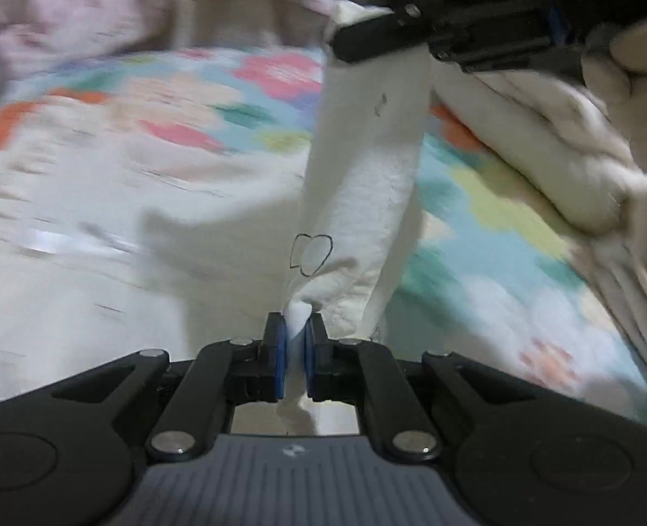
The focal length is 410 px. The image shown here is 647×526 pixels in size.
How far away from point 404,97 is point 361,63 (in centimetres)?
2.2

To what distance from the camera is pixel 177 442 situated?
2.43 inches

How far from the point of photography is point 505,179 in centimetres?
41.5

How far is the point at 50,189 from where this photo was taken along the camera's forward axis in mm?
272

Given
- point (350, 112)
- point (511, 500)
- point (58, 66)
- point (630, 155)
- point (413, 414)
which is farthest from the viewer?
point (58, 66)

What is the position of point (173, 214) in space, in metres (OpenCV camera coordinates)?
(-0.111, -0.035, 0.291)

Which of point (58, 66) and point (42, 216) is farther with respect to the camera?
point (58, 66)

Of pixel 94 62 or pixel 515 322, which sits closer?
pixel 515 322

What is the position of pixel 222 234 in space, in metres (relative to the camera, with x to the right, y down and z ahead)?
(-0.072, -0.020, 0.290)

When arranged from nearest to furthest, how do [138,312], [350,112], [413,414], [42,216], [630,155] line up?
[413,414] → [350,112] → [138,312] → [42,216] → [630,155]

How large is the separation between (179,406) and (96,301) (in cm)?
18.6

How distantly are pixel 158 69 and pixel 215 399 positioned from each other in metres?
0.554

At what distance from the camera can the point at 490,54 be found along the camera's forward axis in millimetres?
143

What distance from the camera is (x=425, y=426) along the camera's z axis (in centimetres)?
6.8

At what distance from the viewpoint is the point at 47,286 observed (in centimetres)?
21.9

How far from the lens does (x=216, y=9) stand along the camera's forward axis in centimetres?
72.9

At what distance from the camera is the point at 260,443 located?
6.4 centimetres

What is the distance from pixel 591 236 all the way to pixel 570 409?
1.237ft

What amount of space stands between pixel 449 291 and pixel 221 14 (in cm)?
76.3

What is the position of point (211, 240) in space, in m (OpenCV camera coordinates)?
(-0.078, -0.015, 0.282)

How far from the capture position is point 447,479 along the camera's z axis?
0.187ft

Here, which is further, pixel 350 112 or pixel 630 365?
pixel 630 365

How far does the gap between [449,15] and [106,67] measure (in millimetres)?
564
